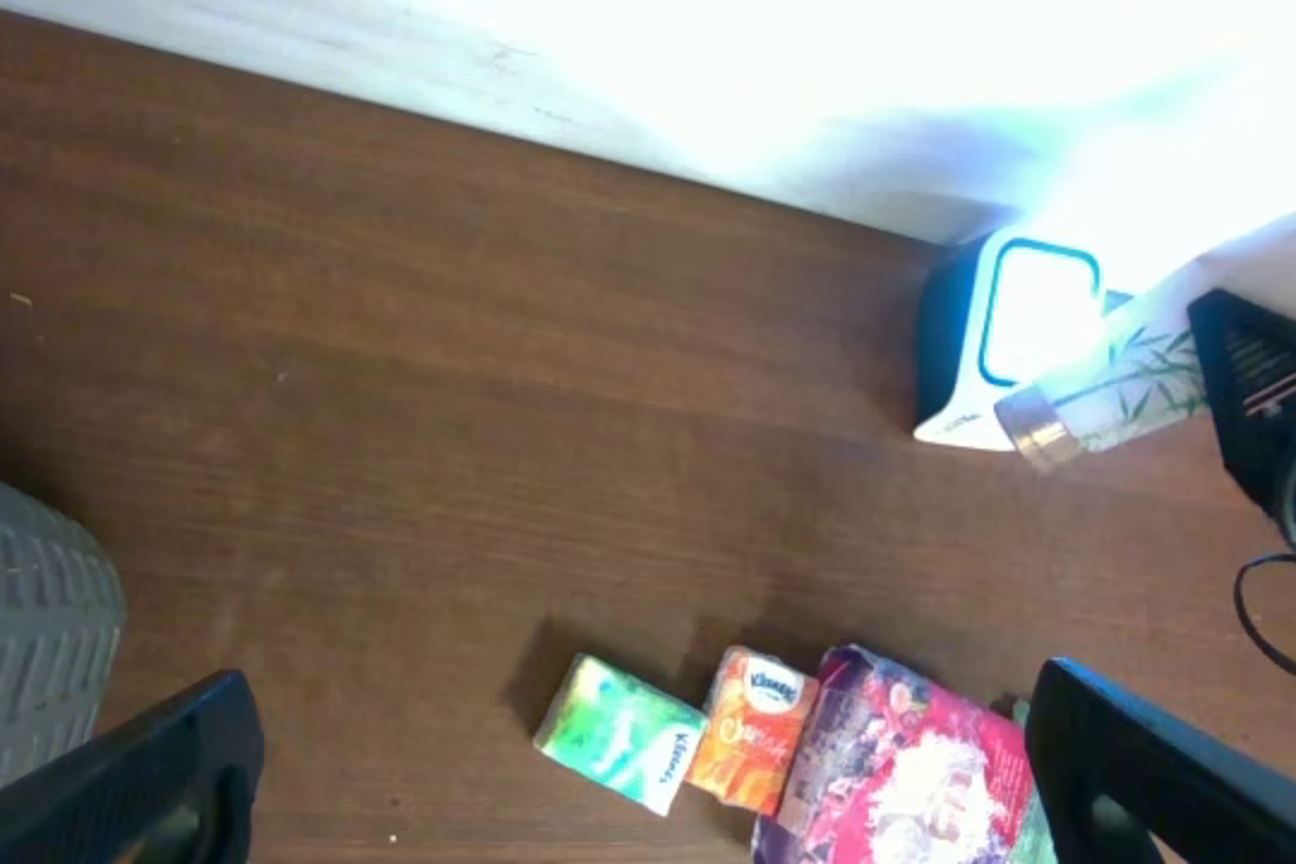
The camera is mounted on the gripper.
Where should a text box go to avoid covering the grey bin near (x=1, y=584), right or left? right
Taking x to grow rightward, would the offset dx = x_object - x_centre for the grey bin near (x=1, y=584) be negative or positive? negative
